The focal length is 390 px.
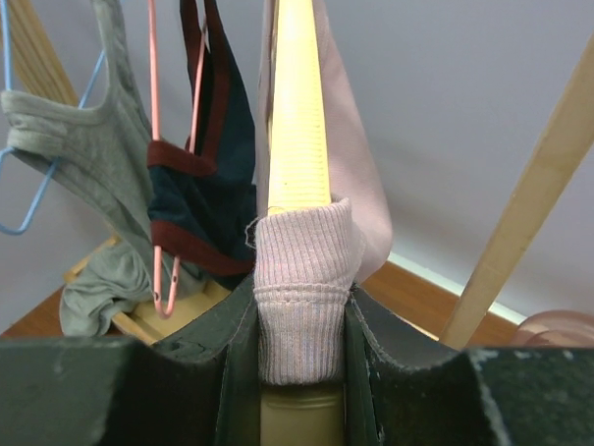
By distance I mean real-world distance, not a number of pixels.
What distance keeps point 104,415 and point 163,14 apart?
755mm

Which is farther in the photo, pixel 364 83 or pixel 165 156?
pixel 364 83

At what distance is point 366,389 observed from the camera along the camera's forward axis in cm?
6.9

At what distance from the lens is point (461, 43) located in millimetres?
427

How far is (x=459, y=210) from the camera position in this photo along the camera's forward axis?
56.9 cm

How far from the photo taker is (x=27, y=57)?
43.0 cm

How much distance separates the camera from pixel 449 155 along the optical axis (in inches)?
20.58

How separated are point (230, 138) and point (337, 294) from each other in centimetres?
33.5

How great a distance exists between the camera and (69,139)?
0.326m

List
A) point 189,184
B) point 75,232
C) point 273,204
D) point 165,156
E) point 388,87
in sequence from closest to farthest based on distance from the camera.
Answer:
point 273,204, point 165,156, point 189,184, point 388,87, point 75,232

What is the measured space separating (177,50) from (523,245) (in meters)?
0.699

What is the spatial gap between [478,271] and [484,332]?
437 millimetres

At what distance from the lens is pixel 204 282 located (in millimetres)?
601

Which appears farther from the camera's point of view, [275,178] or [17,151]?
[17,151]

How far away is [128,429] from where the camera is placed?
3.6 centimetres

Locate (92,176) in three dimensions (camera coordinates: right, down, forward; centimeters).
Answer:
(-19.8, -4.5, 37.6)

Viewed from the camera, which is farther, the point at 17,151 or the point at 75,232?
the point at 75,232

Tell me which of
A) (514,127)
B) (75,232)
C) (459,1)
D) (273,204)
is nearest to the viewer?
(273,204)

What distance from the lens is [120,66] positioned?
44.1 centimetres

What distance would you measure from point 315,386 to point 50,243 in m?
0.707

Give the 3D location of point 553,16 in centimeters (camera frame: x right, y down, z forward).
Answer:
(24.5, -19.8, 36.2)

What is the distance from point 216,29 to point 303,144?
0.332 meters

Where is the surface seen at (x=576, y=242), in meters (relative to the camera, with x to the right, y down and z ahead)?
(0.359, 0.024, 0.482)
